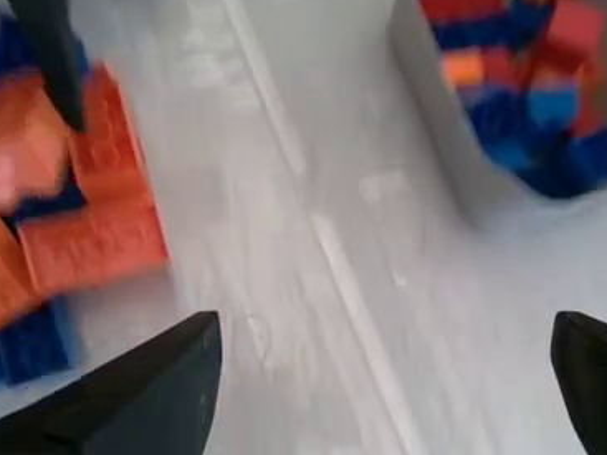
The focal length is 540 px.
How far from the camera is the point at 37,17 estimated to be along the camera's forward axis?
0.20 m

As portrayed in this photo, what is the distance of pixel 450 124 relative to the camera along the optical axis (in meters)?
0.32

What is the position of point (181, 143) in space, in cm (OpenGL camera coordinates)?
(-7.8, 5.4, -35.2)

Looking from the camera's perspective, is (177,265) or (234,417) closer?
(234,417)

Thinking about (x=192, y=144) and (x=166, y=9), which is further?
(x=166, y=9)

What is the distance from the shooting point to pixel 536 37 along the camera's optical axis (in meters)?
0.35

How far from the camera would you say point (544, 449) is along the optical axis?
30.8 centimetres

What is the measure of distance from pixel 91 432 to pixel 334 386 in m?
0.26

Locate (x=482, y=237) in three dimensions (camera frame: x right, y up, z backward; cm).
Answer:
(11.7, -0.7, -34.6)

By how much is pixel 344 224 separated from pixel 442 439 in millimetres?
143

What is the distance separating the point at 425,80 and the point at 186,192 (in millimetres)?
167

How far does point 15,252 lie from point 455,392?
9.96 inches

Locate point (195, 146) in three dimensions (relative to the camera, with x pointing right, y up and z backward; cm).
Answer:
(-6.8, 5.2, -35.2)

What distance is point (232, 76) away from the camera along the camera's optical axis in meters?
0.37

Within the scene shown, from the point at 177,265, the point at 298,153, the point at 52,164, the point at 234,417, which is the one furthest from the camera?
the point at 298,153

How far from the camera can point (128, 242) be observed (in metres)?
0.27

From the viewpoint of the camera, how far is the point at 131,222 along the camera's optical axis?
0.899 feet

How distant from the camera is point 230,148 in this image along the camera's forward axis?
35.4 cm

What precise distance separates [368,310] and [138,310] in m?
0.14

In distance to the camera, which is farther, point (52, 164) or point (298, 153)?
point (298, 153)

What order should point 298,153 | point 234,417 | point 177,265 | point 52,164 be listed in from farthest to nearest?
point 298,153 → point 177,265 → point 234,417 → point 52,164

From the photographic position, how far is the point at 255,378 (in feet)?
1.02

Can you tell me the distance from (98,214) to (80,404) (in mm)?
219
